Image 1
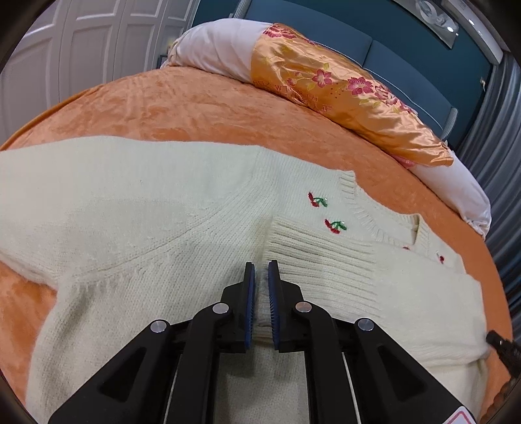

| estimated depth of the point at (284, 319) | 7.3 cm |
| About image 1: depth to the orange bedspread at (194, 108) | 27.2 cm |
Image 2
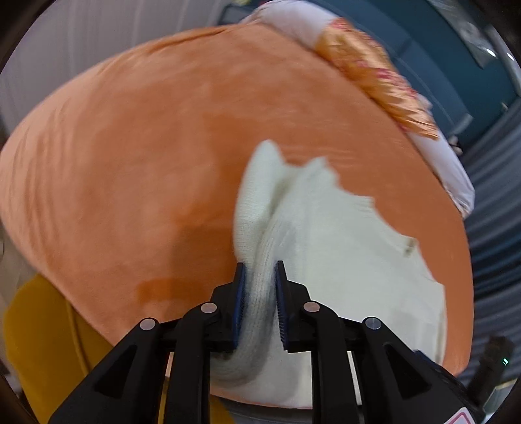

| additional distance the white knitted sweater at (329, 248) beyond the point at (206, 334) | 13.8 cm |
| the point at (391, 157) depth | 46.3 cm |
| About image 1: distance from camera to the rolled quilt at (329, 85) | 46.7 cm |
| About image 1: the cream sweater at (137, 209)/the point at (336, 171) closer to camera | the cream sweater at (137, 209) |
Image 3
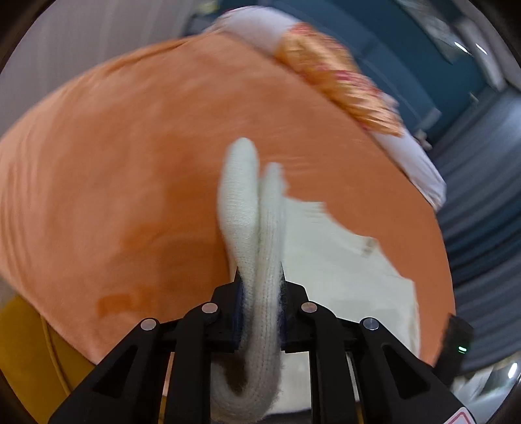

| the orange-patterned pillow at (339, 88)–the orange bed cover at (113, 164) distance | 93.9 cm |
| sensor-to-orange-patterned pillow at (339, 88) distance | 73.9 cm |
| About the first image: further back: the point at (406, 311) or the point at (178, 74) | the point at (178, 74) |
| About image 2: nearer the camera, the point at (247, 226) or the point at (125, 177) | the point at (247, 226) |
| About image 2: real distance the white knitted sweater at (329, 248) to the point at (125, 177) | 22.1 cm |
